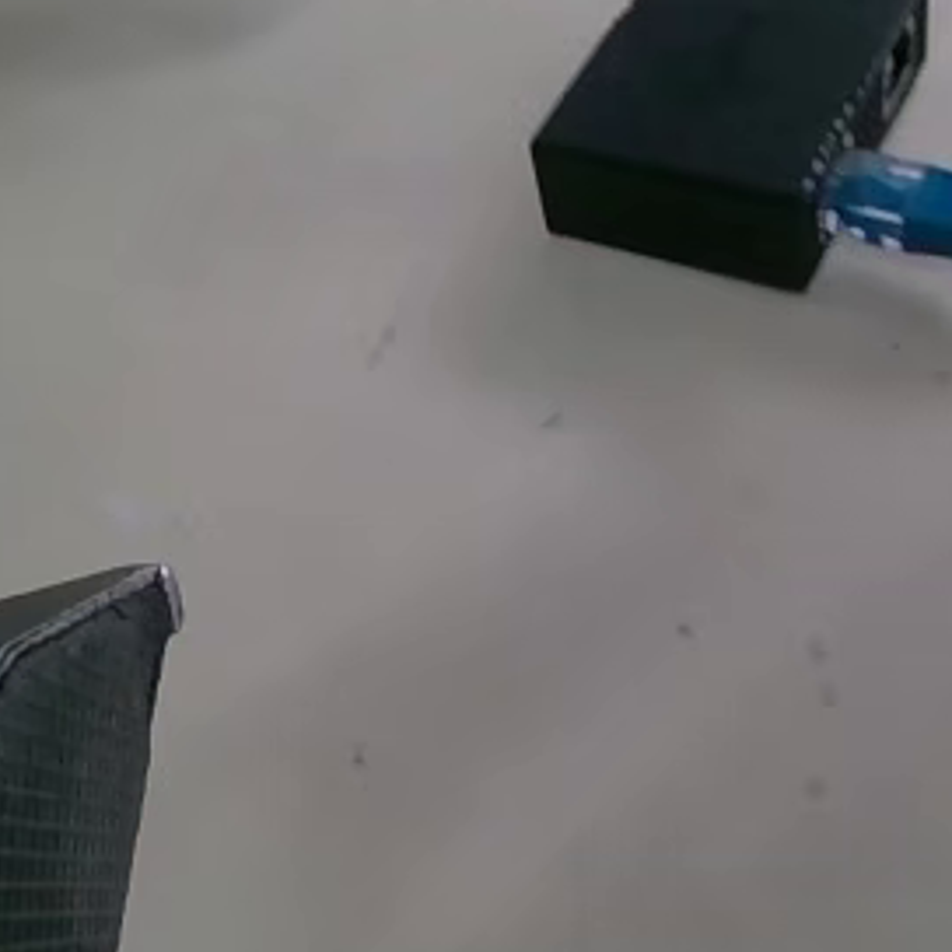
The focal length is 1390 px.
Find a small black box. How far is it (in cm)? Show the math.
Pixel: (754, 64)
Endpoints: (590, 64), (878, 136)
Apparent span = sqrt((878 - 590)^2 + (136 - 64)^2) = 297 px
True span: about 4.7 cm
Distance = focal length * true span / apparent span = 1390 * 4.7 / 297 = 22.0 cm
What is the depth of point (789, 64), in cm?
21.3
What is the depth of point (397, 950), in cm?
15.5
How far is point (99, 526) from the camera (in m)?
0.206
